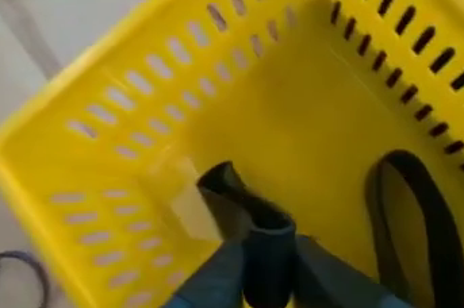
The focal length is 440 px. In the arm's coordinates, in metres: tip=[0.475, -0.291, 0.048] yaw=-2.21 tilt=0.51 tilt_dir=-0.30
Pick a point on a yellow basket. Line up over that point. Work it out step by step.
Yellow basket: at (129, 141)
Going straight down, the gripper lands at: (273, 255)
Offset right in the picture ≈ -0.048 m
Offset up in the picture ≈ 0.035 m
Picture right, in the arm's axes = (cos(yaw), sin(yaw)) = (cos(-2.21), sin(-2.21)) = (-0.597, -0.803)
Picture up, in the arm's axes = (-sin(yaw), cos(yaw)) = (0.803, -0.597)
Move = offset right × picture right + offset up × picture up = -0.048 × (-0.597, -0.803) + 0.035 × (0.803, -0.597) = (0.057, 0.018) m
Target = tip + move = (0.475, -0.291) + (0.057, 0.018) = (0.532, -0.273) m
Distance to move = √(0.057² + 0.018²) = 0.060 m
Already lined up (within 0.02 m)? 0.060 ≥ 0.02, so no
